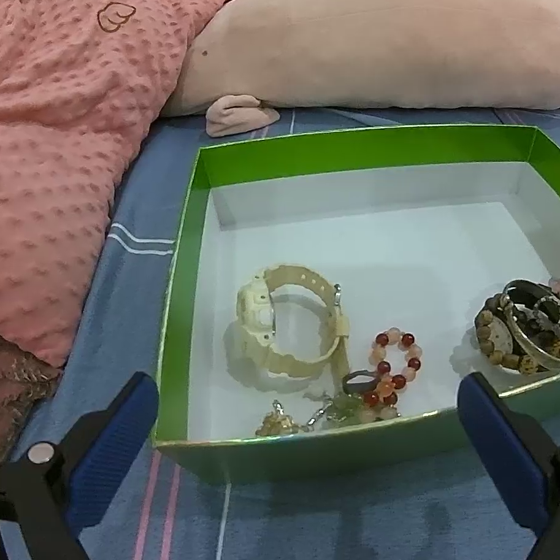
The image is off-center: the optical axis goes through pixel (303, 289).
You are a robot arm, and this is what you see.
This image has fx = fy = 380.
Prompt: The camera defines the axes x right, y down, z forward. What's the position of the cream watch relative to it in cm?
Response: (-2.5, 2.2, 18.9)

